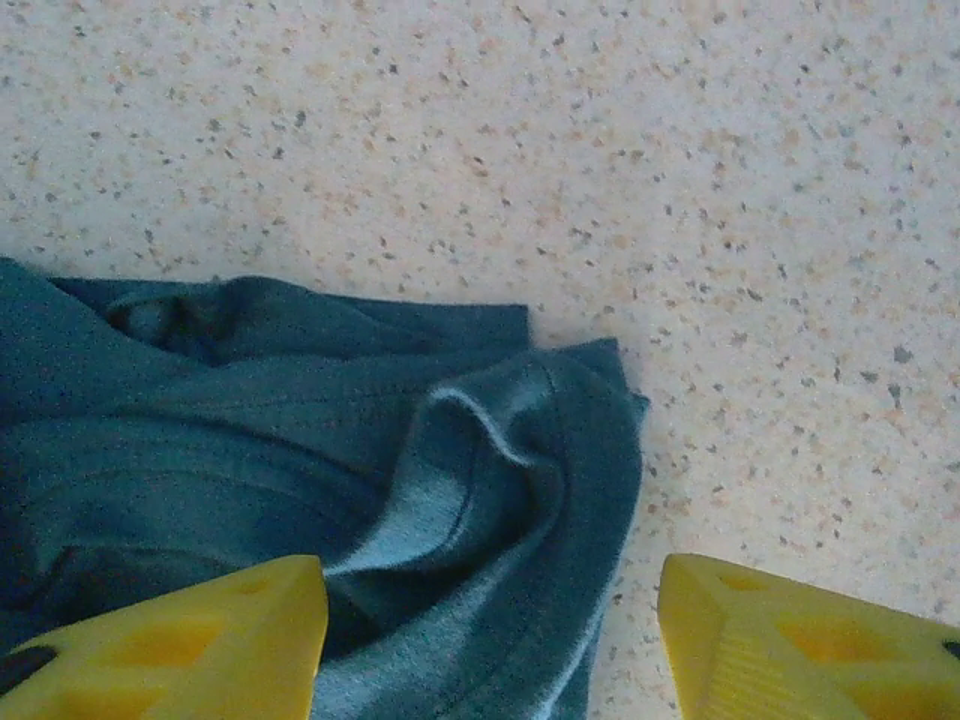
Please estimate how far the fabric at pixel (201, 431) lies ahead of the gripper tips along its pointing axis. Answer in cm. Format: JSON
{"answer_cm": 5.0}
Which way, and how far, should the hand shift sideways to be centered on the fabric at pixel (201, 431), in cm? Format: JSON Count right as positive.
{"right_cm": -6.9}
